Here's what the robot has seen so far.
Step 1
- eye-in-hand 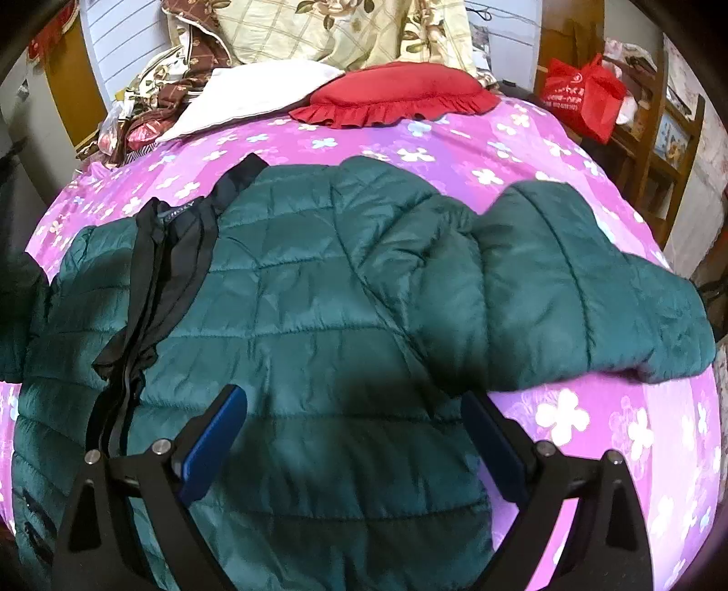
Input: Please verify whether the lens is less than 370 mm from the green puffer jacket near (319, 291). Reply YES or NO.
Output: YES
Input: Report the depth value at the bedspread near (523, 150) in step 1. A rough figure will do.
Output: 319 mm
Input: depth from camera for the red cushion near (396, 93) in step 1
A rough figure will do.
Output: 357 mm
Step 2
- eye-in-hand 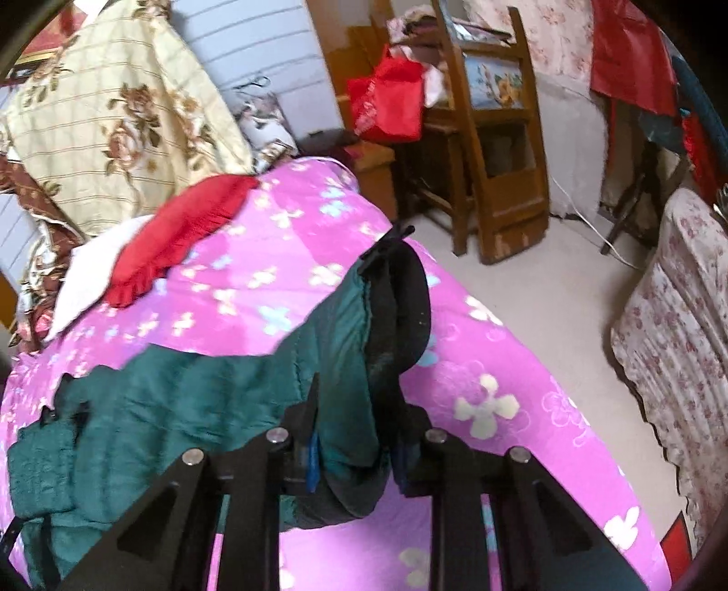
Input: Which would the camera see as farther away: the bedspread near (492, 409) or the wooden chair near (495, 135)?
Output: The wooden chair
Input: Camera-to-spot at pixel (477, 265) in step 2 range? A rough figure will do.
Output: 896 mm
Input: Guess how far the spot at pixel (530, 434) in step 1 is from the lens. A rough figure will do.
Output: 130 mm
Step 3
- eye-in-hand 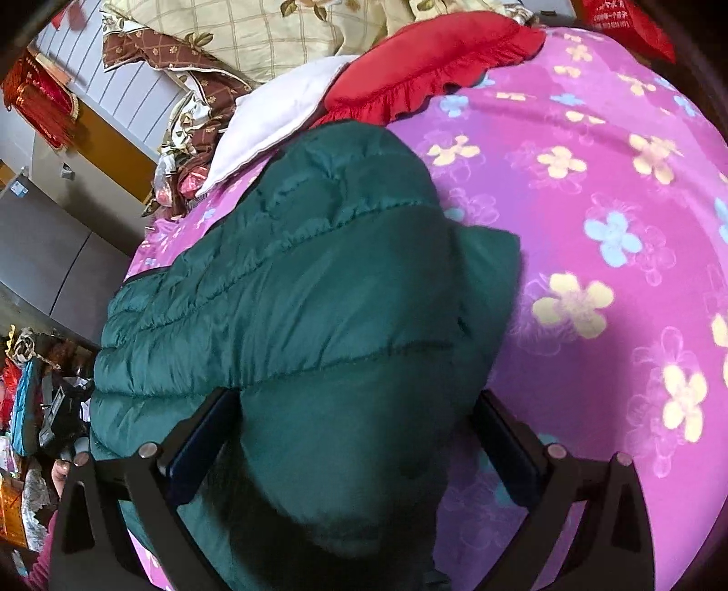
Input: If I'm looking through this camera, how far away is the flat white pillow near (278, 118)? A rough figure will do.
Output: 404 mm
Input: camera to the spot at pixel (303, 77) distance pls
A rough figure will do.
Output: 395 mm
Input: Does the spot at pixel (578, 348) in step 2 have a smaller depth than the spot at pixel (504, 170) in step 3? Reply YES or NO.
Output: NO
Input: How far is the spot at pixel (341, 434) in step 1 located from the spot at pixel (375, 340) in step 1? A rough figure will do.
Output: 51 mm
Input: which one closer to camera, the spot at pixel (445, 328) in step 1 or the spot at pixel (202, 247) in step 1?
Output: The spot at pixel (445, 328) in step 1
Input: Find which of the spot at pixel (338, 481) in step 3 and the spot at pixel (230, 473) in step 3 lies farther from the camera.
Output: The spot at pixel (230, 473) in step 3
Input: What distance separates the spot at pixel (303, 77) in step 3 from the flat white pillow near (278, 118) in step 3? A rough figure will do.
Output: 116 mm
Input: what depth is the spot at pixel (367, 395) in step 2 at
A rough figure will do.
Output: 84 mm
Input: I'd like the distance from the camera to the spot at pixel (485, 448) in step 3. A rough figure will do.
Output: 86 mm
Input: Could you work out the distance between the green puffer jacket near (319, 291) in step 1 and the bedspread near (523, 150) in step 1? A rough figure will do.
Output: 404 mm
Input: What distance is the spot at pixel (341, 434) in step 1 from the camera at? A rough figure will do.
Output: 121 mm
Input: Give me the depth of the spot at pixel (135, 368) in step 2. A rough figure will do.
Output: 183 mm
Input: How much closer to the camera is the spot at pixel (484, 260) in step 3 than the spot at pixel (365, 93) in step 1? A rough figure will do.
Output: 253 mm
